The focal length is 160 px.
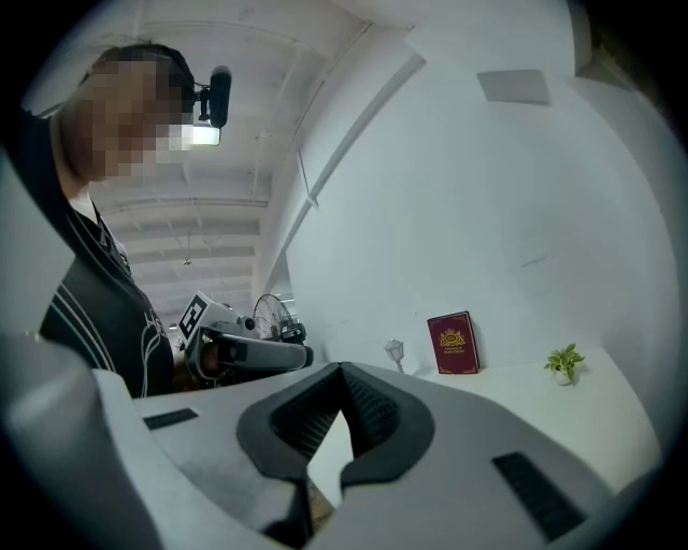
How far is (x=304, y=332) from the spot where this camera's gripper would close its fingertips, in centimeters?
137.4

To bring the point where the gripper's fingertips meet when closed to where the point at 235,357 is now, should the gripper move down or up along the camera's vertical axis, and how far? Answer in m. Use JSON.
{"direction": "down", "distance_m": 0.029}

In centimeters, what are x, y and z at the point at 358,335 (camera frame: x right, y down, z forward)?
(9.5, 36.7, 100.1)

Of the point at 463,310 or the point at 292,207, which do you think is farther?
the point at 292,207

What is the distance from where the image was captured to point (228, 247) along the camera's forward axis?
12.987ft

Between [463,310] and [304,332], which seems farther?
[304,332]

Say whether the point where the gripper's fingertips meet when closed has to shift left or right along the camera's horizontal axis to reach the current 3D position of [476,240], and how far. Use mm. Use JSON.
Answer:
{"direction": "right", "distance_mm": 451}

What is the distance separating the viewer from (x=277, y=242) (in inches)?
87.28

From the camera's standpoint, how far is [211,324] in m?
0.16

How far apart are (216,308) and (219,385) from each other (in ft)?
0.32

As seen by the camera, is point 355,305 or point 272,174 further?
point 272,174

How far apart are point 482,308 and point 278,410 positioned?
24.69 inches

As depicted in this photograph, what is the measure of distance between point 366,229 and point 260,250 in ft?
10.98

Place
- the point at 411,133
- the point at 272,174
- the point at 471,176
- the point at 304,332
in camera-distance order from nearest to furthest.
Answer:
the point at 471,176
the point at 411,133
the point at 304,332
the point at 272,174

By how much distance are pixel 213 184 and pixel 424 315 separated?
10.756 feet

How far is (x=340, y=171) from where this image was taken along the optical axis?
1024mm

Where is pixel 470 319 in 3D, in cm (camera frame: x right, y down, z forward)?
(44.5, 14.5, 47.6)

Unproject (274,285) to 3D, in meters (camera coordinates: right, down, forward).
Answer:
(-1.520, 0.149, 3.409)

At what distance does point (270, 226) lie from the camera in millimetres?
2561

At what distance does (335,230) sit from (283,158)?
5.914 ft

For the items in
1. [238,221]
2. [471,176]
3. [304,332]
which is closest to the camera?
[471,176]

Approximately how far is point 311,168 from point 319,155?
159mm

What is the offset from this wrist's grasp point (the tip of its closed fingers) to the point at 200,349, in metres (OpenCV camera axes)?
(-0.157, 0.029, 0.035)

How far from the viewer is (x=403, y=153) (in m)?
0.62

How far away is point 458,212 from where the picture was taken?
483 mm

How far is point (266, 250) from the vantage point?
2.99 m

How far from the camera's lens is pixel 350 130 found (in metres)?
0.81
